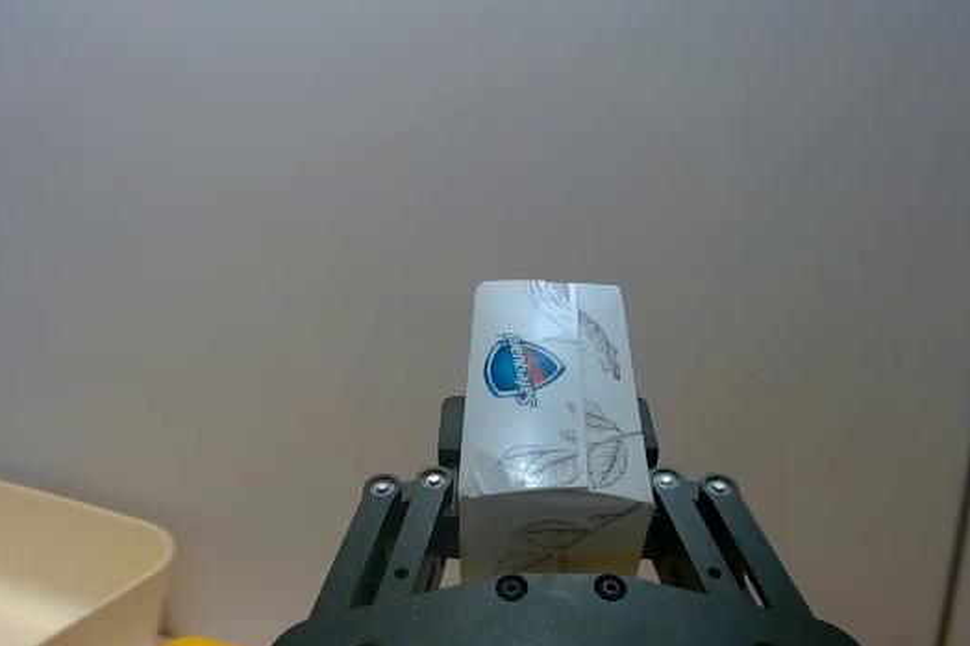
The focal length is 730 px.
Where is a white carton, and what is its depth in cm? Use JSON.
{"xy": [554, 493], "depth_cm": 13.3}
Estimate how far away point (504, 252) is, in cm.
41.6
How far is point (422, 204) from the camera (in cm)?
42.8
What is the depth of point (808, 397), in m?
0.376
